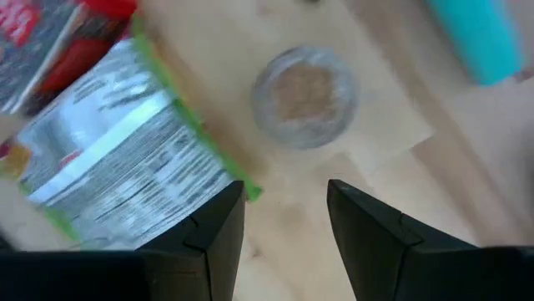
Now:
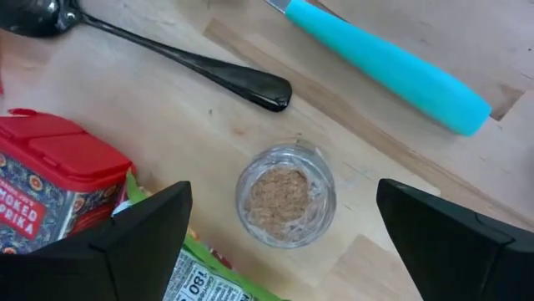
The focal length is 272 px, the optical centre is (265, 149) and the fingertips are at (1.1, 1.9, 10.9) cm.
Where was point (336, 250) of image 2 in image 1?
[316, 160]
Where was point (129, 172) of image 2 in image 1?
[135, 14]
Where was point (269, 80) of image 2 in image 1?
out of view
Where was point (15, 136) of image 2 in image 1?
out of view
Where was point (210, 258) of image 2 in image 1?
[200, 125]
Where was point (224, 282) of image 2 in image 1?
[207, 149]
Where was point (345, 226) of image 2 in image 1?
[338, 144]
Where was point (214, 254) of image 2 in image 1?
[203, 125]
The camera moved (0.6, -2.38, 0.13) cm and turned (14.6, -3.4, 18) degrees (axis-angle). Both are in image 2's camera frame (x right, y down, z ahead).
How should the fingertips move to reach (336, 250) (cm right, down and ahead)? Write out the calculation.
In image 1: (316, 160)
Lens distortion: small
Without the rotation = (316, 160) rotated by (-14.6, 3.4, -18) degrees = (347, 211)
Disparity in y = 211 - 250 = -39 px
Pixels from centre = 211 - 149 = 62 px
Depth = (focal length · move down - pixels from centre · move ahead) / disparity = (272 · (-2.38) - 62 · 0.13) / (-39) = (-647.36 - 8.06) / (-39) = -655.42 / (-39) = 16.8 cm
Right of the camera = (x - centre x) · depth / focal length = (336 - 265) · 16.8 / 272 = 4.4 cm
Down from the camera = (y - centre y) · depth / focal length = (250 - 149) · 16.8 / 272 = 6.2 cm
From the fingertips = (right, down, depth) - fingertips = (4.4, 6.2, 16.8) - (1.1, 1.9, 10.9) = (3.3, 4.3, 5.9) cm
Between the fingers? no
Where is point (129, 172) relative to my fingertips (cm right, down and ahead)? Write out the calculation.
In image 1: (135, 14)
Lens distortion: small
Without the rotation = (135, 14) rotated by (-14.6, 3.4, -18) degrees = (141, 132)
Disparity in y = 132 - 172 = -40 px
Pixels from centre = 132 - 149 = -17 px
Depth = (focal length · move down - pixels from centre · move ahead) / disparity = (272 · (-2.38) - (-17) · 0.13) / (-40) = (-647.36 - (-2.21)) / (-40) = -645.15 / (-40) = 16.1 cm
Right of the camera = (x - centre x) · depth / focal length = (129 - 265) · 16.1 / 272 = -8.1 cm
Down from the camera = (y - centre y) · depth / focal length = (172 - 149) · 16.1 / 272 = 1.4 cm
From the fingertips = (right, down, depth) - fingertips = (-8.1, 1.4, 16.1) - (1.1, 1.9, 10.9) = (-9.2, -0.5, 5.2) cm
Between the fingers? no
